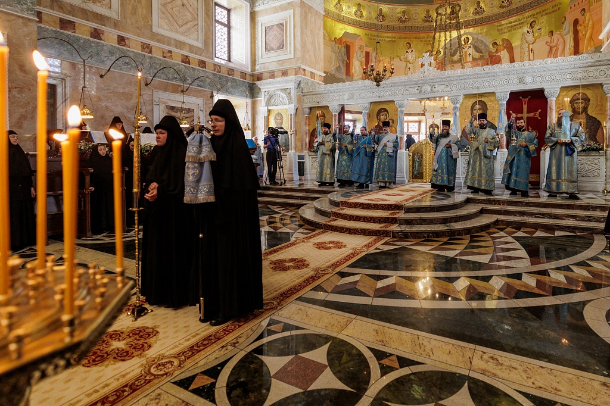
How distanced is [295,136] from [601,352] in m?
14.6

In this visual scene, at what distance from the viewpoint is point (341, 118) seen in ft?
55.8

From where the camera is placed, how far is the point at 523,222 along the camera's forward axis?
709 centimetres

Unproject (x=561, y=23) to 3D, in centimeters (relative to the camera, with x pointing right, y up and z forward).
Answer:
(1133, 793, 1609)

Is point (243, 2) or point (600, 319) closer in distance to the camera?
point (600, 319)

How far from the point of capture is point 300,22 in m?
15.8

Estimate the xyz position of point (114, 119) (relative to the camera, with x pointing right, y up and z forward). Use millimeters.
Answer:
(-3528, 1551, 6754)

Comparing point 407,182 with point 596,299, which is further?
point 407,182

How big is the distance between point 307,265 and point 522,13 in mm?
19744

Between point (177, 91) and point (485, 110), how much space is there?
11.3 meters

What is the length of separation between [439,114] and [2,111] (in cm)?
2200

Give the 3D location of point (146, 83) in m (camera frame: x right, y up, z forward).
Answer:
(-5.13, 3.86, 11.78)

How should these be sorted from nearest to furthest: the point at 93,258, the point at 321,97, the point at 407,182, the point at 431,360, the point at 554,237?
the point at 431,360 < the point at 93,258 < the point at 554,237 < the point at 407,182 < the point at 321,97

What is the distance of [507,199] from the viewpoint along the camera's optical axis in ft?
26.8

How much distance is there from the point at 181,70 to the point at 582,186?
532 inches

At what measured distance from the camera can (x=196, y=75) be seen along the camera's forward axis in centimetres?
1378

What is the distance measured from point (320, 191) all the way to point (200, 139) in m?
8.35

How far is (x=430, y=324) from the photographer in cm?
289

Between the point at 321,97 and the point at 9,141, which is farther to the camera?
the point at 321,97

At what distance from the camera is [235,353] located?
246 cm

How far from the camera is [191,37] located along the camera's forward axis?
44.4 ft

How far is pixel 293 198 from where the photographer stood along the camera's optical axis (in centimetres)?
1083

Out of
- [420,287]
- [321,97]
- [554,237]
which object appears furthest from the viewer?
[321,97]
